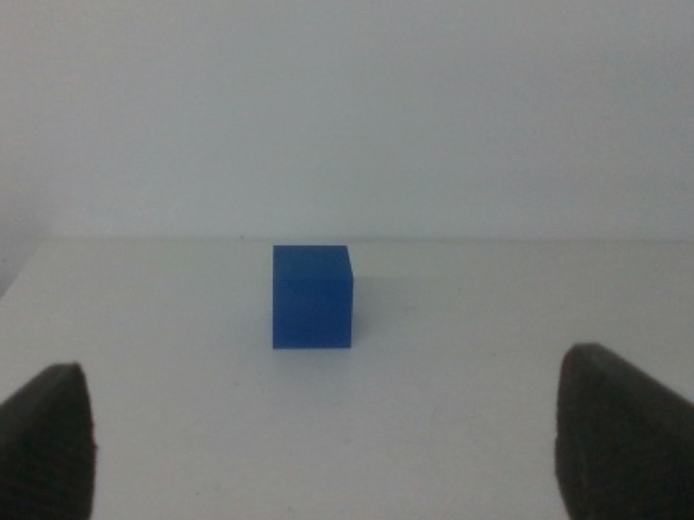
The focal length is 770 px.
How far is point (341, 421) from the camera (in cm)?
42.9
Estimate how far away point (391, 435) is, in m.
0.418
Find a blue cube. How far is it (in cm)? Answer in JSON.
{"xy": [311, 297], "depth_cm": 47.7}
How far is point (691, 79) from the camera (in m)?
0.598
